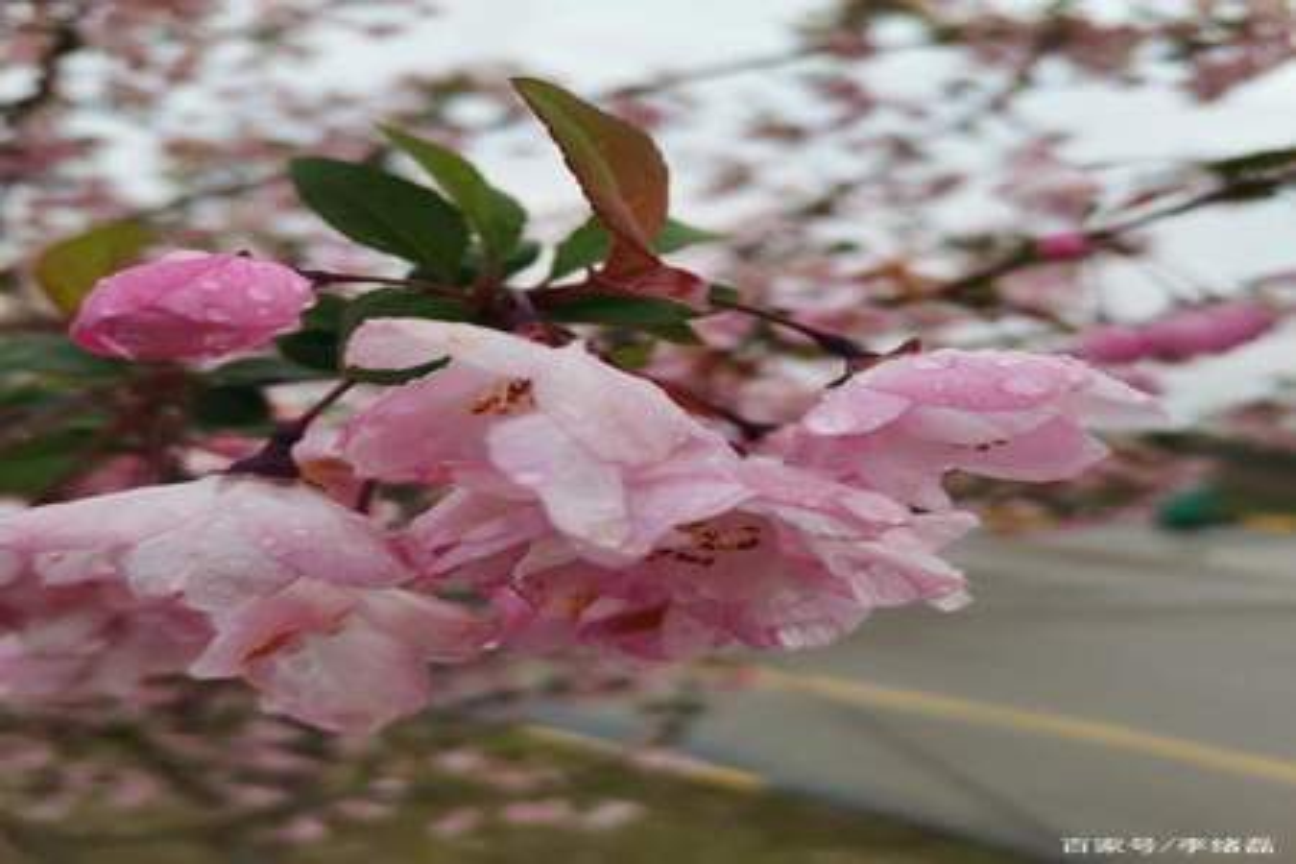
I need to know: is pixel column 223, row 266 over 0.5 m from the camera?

No

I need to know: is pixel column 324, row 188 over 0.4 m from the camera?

No

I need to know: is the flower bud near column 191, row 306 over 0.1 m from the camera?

Yes

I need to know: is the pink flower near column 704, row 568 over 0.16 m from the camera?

Yes

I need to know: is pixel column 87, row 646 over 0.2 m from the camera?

Yes

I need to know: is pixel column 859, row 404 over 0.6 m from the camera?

No

